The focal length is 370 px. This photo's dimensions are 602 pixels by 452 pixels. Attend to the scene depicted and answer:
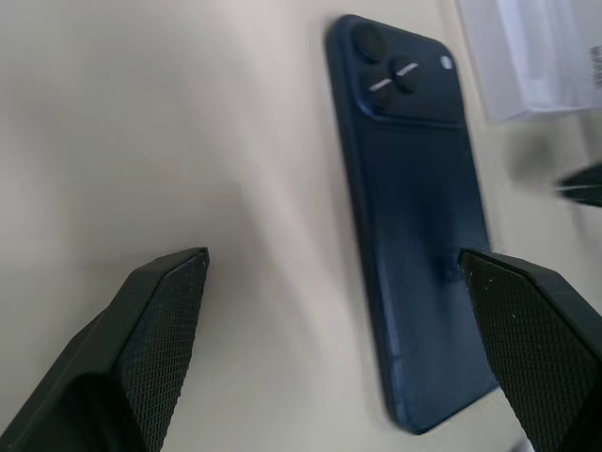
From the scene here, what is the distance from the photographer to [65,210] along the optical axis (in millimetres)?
87

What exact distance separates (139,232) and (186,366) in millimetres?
36

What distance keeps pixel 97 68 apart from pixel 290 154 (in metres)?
0.06

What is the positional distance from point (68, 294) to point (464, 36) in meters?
0.22

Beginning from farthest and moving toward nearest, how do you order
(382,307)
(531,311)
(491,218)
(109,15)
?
(491,218) > (382,307) > (109,15) > (531,311)

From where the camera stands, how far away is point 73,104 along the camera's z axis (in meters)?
0.09

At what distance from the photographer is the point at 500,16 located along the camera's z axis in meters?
0.20

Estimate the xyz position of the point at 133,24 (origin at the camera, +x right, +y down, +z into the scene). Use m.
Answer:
(-0.046, -0.055, 0.099)

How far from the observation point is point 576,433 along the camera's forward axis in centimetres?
6.0

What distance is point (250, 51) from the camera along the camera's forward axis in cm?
12.0

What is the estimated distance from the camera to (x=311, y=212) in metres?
0.13

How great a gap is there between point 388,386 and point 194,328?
82 mm

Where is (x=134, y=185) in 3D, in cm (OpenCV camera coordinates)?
(-4.3, -1.1, 9.5)

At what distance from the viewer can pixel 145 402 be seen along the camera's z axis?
63 mm

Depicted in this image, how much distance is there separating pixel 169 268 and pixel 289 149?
0.06 metres

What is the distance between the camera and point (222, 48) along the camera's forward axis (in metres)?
0.11

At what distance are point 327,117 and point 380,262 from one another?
0.185 ft

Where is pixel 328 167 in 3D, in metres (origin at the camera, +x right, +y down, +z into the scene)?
(0.010, -0.022, 0.135)

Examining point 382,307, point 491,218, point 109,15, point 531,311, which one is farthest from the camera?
point 491,218

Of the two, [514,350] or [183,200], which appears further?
[183,200]

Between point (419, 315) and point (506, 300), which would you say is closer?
point (506, 300)

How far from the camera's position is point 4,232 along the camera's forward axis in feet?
0.26

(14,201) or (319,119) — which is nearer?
(14,201)
